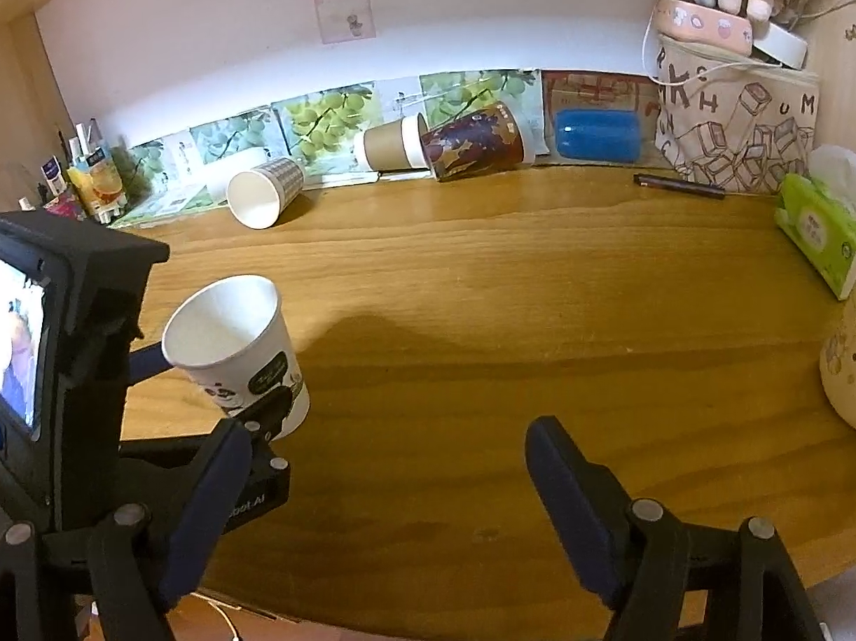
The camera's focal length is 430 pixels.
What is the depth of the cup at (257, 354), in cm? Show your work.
Actual size ≈ 10.0 cm
Edge pixels: (191, 296), (310, 401)
Size in the image = √((310 − 191)² + (401 − 296)²) = 159 px
Distance from the camera = focal length × actual size / size in the image = 430 × 10.0 / 159 = 27.0 cm
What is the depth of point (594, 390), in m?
0.244
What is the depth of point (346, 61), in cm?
50.6
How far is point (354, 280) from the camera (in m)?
0.372
